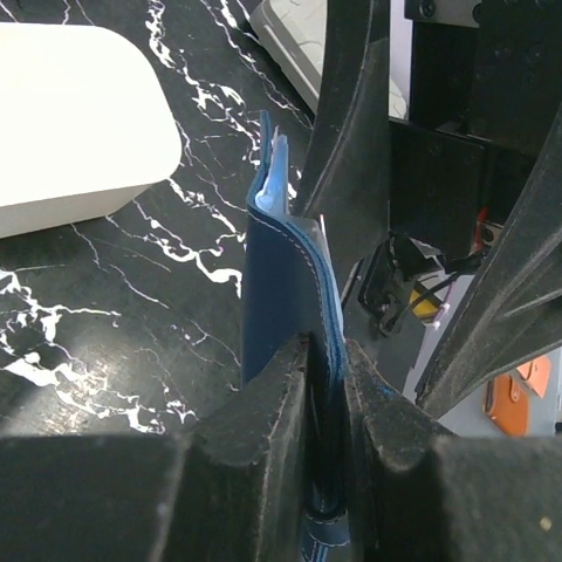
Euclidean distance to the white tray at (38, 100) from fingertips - 318 mm
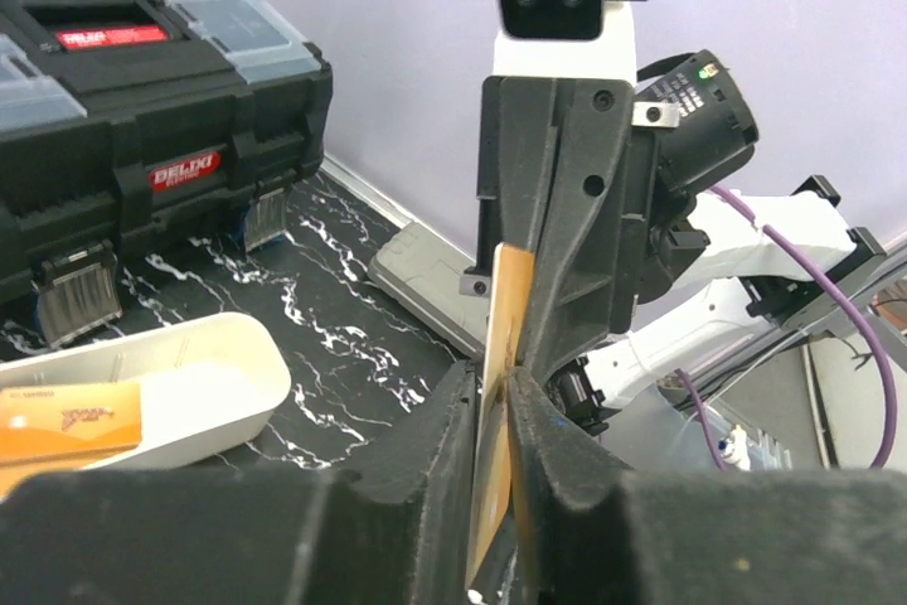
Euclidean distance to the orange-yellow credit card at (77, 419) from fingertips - 412 mm
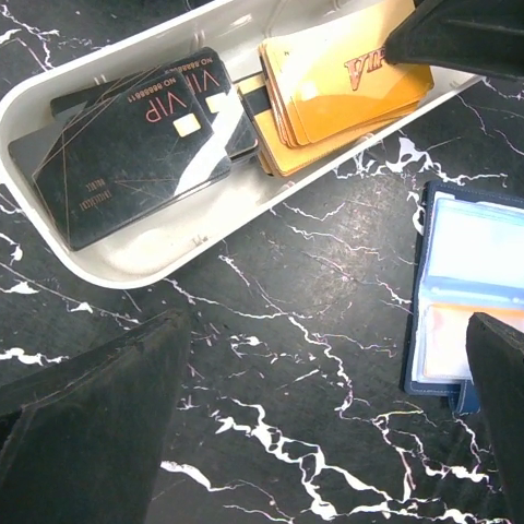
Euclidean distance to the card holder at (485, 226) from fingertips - 239 mm
